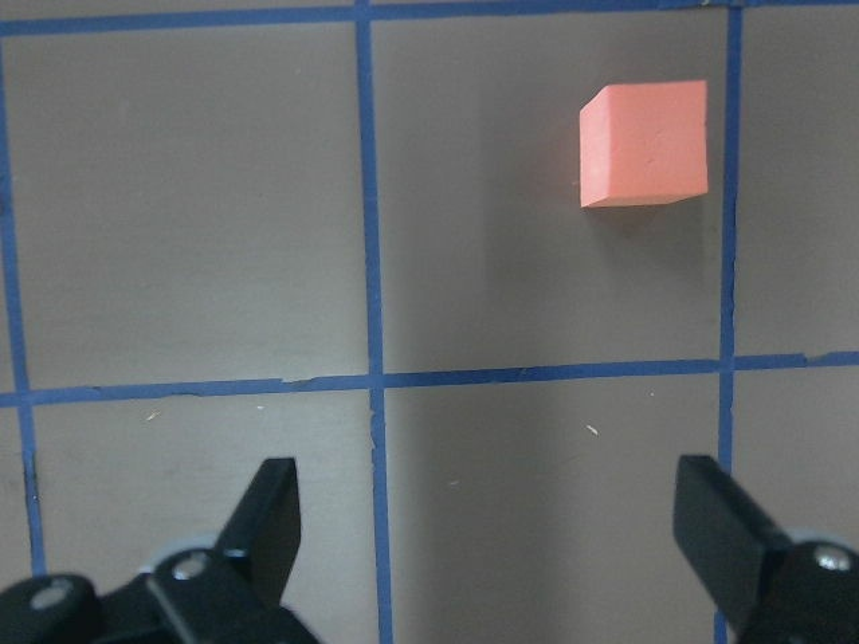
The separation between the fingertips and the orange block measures 26.6 centimeters.
